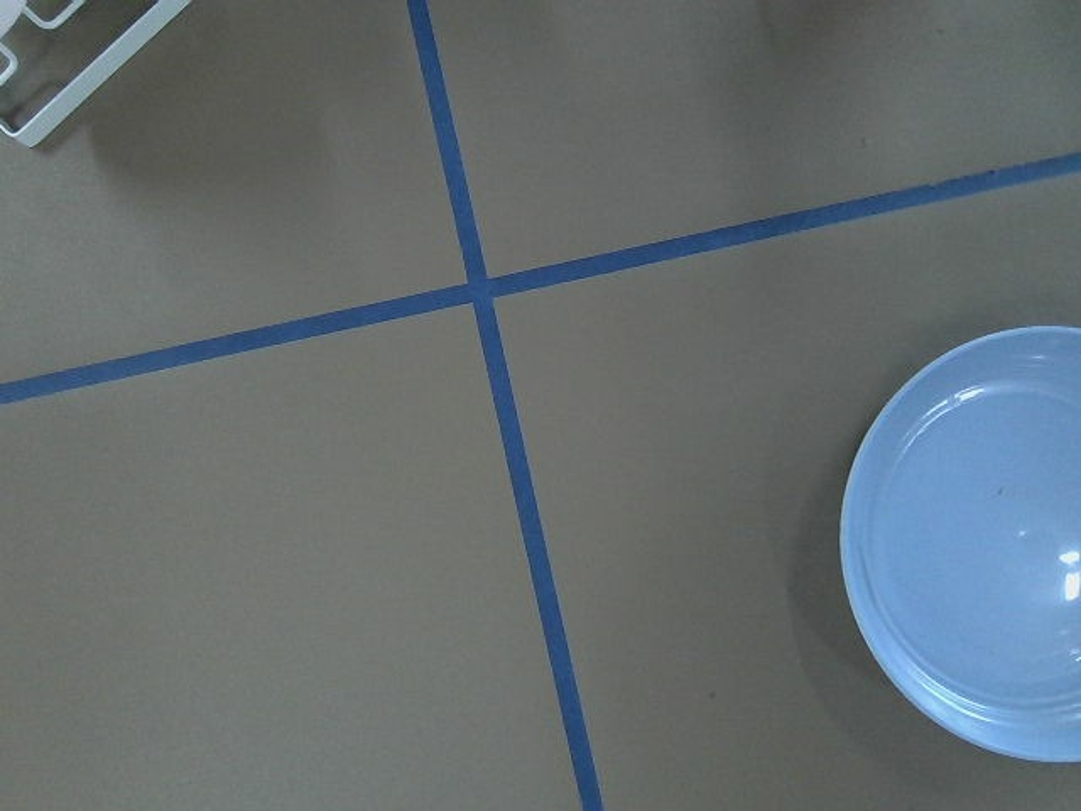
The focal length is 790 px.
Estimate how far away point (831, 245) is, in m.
0.389
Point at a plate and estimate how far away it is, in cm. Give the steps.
Position in the image: (963, 494)
Edges: (961, 347), (961, 735)
Size in the image = 735 - 347 = 388 px
Physical size ≈ 18.1 cm
Depth = focal length * physical size / size in the image = 790 * 18.1 / 388 = 36.9 cm
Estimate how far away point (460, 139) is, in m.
0.387
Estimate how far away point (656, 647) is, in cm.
37.7
